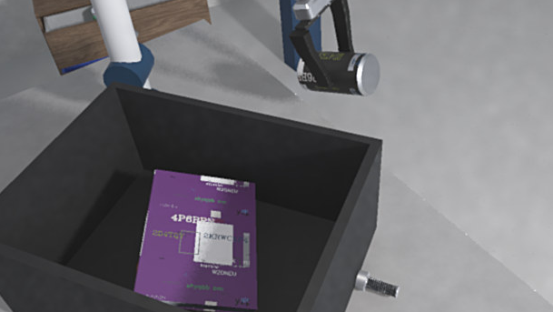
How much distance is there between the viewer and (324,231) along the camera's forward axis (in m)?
0.794

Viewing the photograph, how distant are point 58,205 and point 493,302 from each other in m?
0.576

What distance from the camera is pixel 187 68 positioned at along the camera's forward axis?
43.99 inches

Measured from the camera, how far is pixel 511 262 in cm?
182.3

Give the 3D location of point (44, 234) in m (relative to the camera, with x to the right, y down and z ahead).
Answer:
(-0.303, 0.102, 0.734)

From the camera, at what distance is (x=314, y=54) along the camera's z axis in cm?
82.1

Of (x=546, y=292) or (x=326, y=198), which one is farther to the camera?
(x=546, y=292)

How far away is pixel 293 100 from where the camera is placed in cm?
101.8

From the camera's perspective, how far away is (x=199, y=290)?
2.120 ft

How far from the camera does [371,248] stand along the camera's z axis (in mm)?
770

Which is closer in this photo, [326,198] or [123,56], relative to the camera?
[326,198]

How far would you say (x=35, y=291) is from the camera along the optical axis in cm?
63.4

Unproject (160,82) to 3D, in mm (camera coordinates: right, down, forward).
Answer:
(-227, -144, 1091)

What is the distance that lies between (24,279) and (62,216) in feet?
0.478

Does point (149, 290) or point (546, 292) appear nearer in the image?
point (149, 290)

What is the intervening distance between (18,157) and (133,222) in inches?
11.10

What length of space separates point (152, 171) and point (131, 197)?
2.37 inches
